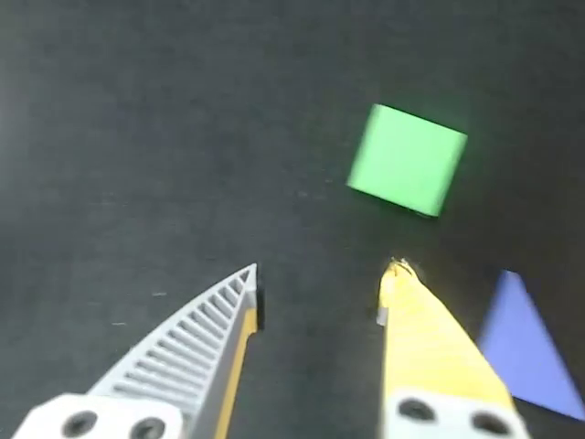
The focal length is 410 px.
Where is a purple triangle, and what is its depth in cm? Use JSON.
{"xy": [526, 347], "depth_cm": 17.0}
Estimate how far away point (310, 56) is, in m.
0.173
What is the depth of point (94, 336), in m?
0.190
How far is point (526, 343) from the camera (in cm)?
17.0
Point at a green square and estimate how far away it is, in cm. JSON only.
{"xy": [406, 160], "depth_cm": 16.3}
